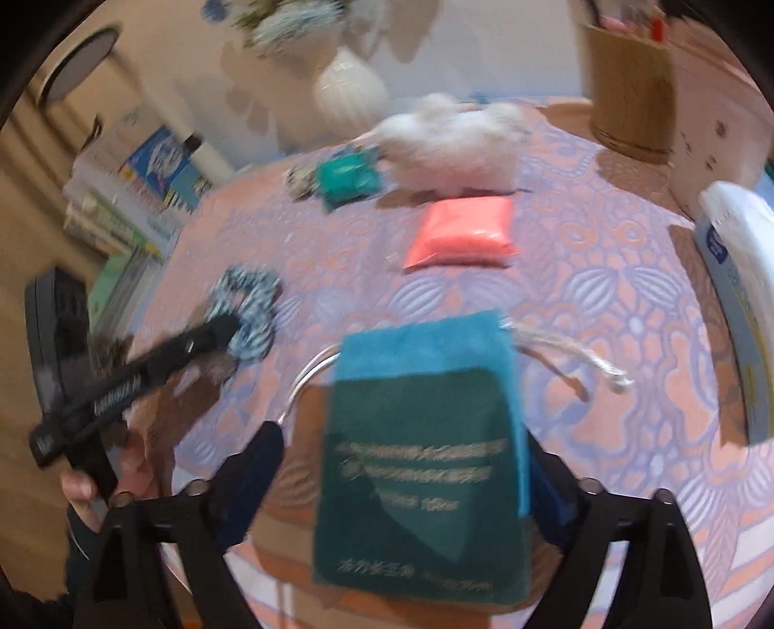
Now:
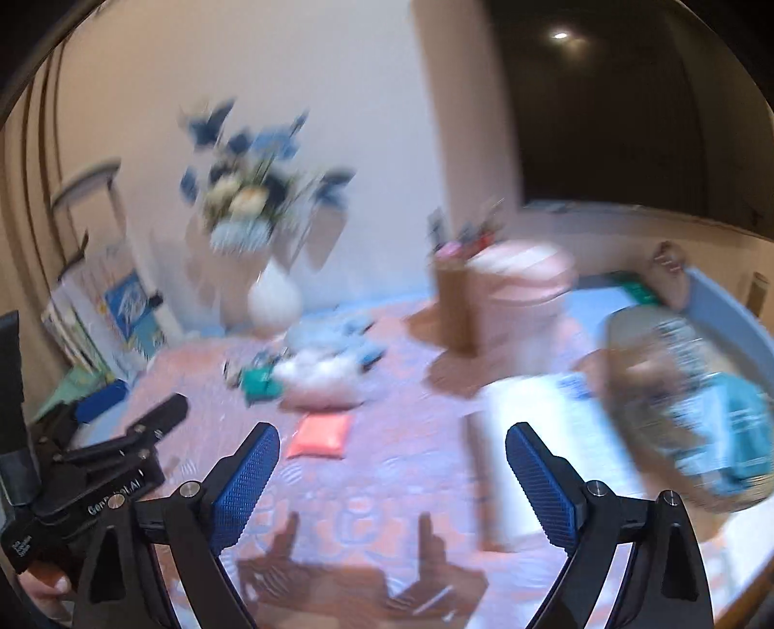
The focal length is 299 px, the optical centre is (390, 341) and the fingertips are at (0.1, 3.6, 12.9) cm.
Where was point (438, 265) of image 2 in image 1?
[607, 33]
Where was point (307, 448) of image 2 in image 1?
[448, 246]
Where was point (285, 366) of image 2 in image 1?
[398, 121]
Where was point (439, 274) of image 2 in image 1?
[603, 50]
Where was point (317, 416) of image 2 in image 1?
[454, 201]
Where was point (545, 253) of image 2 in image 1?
out of view
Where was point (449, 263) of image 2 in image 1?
[625, 32]
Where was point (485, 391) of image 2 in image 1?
[711, 191]
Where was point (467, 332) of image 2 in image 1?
[648, 124]
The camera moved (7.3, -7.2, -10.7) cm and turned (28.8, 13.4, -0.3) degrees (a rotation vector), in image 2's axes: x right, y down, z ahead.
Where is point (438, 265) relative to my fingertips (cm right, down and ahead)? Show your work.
Same point in image 1: (607, 33)
Lens distortion: too large to triangulate
Depth ~ 31.5 cm
Right of the camera ~ 5.2 cm
Down from the camera ~ -8.3 cm
Offset = (right, down, depth) - fingertips = (5.2, -8.3, 31.5) - (0.1, 3.6, 12.9) = (5.1, -11.9, 18.6) cm
Is that point where the fingertips would close? no
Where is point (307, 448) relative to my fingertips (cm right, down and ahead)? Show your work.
Same point in image 1: (448, 246)
Lens distortion: too large to triangulate
Depth ~ 27.3 cm
Right of the camera ~ -8.1 cm
Down from the camera ~ 10.5 cm
Offset = (right, down, depth) - fingertips = (-8.1, 10.5, 27.3) - (0.1, 3.6, 12.9) = (-8.2, 6.9, 14.4) cm
Is that point where the fingertips would close? no
